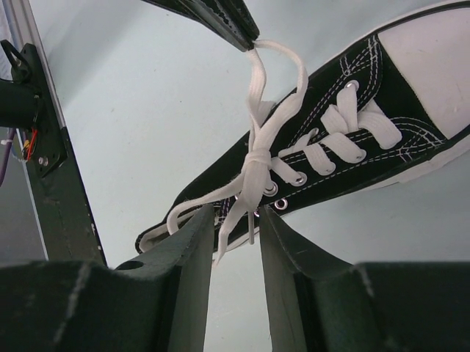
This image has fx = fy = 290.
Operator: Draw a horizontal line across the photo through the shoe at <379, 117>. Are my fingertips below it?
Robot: Yes
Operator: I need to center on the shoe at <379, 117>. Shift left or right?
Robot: Right
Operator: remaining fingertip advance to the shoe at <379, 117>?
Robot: Approximately 1.2 inches
